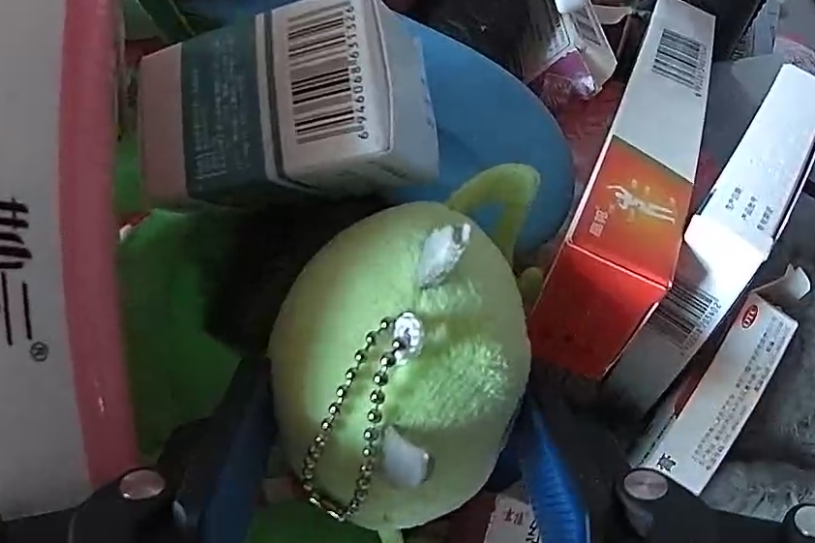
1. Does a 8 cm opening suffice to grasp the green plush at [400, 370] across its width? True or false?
true
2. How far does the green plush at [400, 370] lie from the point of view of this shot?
Around 8.9 cm.
